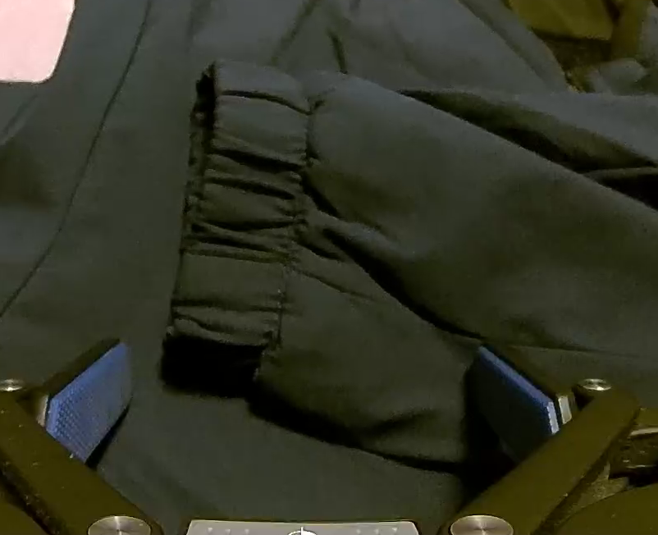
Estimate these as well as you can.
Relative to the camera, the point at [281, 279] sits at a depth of 6 in.
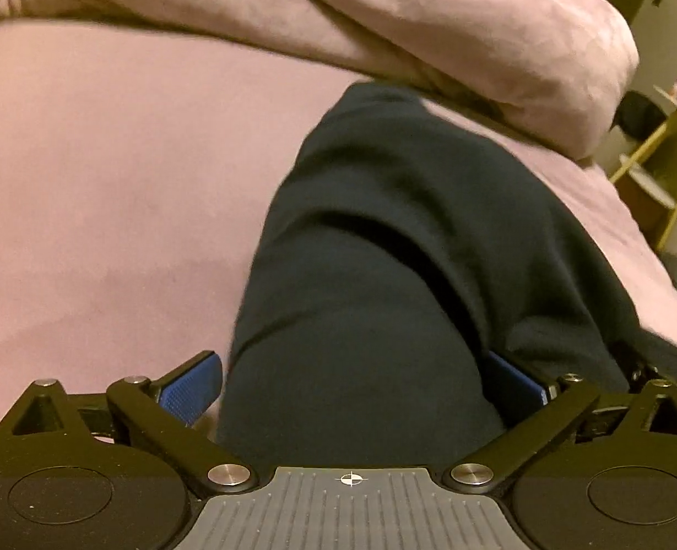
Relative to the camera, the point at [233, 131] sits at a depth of 13 in.
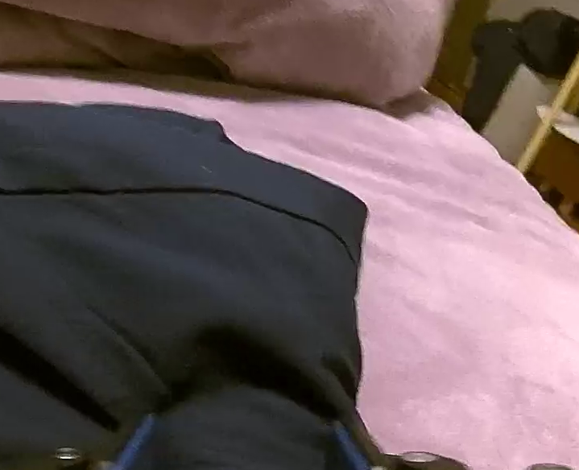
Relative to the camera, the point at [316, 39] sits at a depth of 17 in.
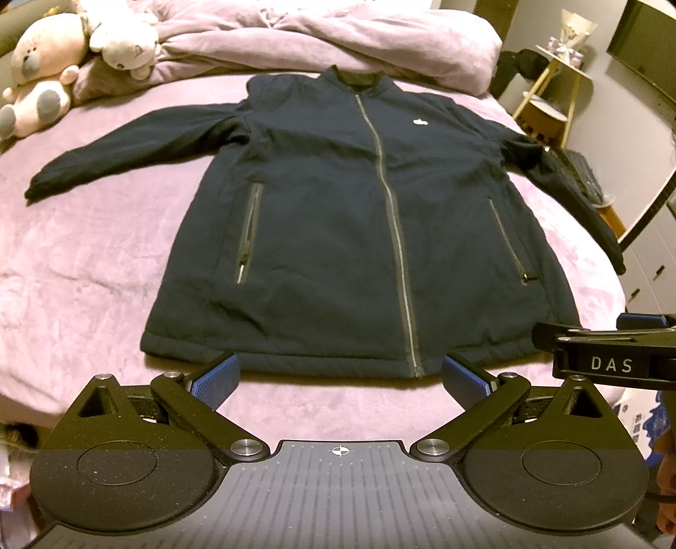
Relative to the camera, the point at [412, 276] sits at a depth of 14 in.
